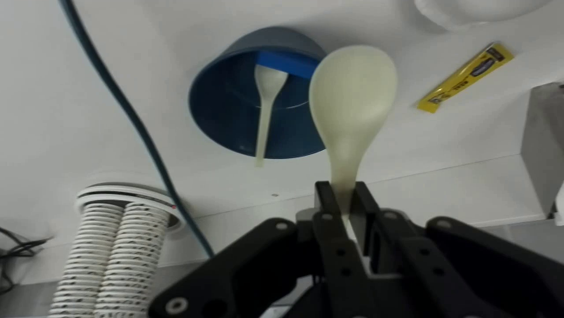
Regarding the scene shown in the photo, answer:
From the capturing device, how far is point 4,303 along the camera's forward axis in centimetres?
84.0

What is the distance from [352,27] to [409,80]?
0.11 m

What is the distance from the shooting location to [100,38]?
33.5 centimetres

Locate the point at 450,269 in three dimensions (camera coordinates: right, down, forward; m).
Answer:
(0.046, 0.030, 0.090)

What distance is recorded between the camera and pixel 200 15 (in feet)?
1.02

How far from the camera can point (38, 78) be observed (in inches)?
15.34

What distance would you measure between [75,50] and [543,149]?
561mm

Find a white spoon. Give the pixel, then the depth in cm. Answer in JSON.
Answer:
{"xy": [352, 97], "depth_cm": 17.0}

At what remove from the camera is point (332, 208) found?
0.14 m

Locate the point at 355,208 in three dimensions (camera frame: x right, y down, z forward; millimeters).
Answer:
(34, 23, 155)

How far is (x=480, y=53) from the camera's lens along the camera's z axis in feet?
1.12

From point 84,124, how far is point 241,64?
269 millimetres

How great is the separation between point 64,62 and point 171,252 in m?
0.55

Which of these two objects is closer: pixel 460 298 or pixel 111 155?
pixel 460 298

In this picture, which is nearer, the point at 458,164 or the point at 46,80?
the point at 46,80

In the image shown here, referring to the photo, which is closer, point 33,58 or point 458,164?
point 33,58

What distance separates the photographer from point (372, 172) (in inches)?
22.98

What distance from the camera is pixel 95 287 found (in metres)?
0.55
